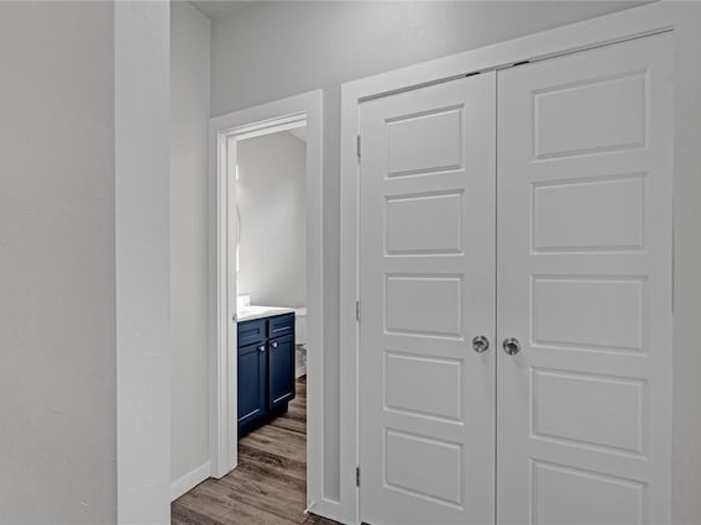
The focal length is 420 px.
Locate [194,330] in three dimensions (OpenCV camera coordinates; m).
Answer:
(-0.92, 0.40, 2.51)

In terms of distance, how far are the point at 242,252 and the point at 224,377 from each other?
1917 millimetres

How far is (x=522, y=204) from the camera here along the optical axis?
1.65 m

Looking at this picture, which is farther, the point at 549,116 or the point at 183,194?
the point at 183,194

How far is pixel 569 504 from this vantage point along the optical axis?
5.19 ft

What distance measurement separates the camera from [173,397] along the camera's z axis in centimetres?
236

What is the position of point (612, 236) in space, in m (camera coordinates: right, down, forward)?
(0.95, -0.09, 1.50)

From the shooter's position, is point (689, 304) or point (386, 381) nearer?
point (689, 304)

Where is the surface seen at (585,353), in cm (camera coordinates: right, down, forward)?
(88, 34, 155)

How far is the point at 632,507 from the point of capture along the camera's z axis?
148 cm

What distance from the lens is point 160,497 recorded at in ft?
2.13

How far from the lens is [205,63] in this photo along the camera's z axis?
2584 mm

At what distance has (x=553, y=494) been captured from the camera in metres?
1.61

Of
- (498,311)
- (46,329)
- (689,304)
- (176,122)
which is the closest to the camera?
(46,329)

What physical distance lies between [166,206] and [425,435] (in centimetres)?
161

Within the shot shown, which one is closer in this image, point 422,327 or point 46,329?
point 46,329

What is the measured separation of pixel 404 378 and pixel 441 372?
0.60ft

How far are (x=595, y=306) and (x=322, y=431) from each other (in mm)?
1397

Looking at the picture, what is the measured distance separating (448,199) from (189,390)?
184cm

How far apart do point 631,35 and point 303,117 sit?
1.47 metres

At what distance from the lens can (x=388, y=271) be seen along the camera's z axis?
76.6 inches

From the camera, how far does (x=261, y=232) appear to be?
454 centimetres

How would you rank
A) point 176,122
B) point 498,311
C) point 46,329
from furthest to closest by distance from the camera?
point 176,122
point 498,311
point 46,329
